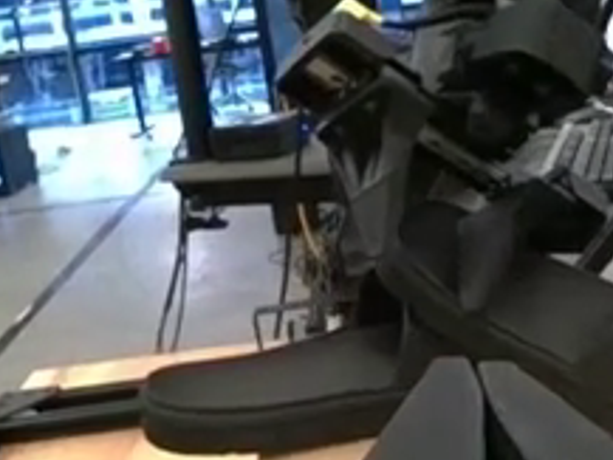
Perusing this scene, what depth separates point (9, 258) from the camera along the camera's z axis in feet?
15.684

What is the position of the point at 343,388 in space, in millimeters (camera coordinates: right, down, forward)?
(21, 84, 486)

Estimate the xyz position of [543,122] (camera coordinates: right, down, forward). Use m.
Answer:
(0.119, -0.054, 0.449)

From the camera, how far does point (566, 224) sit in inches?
18.28

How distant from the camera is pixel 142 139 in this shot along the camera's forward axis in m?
5.646

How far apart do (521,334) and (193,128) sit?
3.394 ft

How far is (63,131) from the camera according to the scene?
5668mm

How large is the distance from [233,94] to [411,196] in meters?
0.990

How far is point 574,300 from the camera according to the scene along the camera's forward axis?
1.446ft

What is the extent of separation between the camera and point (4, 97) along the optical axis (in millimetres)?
5596

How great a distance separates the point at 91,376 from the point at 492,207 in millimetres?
646

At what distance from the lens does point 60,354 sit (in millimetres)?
3377

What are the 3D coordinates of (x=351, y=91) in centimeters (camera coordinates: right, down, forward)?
(2.2, -6.4, 42.5)

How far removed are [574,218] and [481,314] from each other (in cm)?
8.1

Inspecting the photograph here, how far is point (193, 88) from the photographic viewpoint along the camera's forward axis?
138.8cm

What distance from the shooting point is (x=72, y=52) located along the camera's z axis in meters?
5.523
